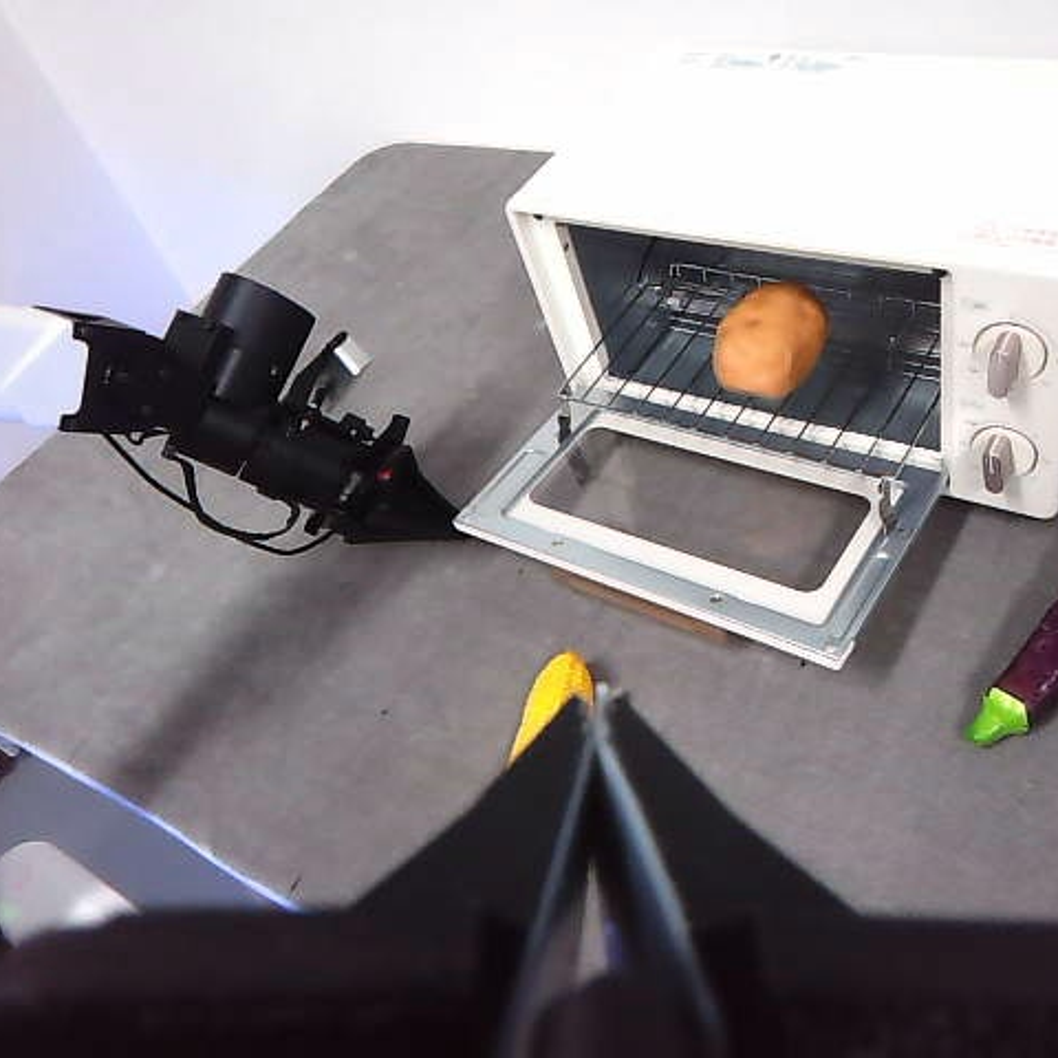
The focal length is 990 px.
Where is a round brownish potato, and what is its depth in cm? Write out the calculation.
Location: (770, 340)
Opposite edges: (758, 396), (783, 282)
Size in the image = √((783 − 758)² + (396 − 282)²) = 117 px
Physical size ≈ 7.4 cm
Distance from the camera = focal length × physical size / size in the image = 990 × 7.4 / 117 = 62.6 cm
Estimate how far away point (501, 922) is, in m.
0.069
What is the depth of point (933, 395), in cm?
64.0
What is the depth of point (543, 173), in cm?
65.7
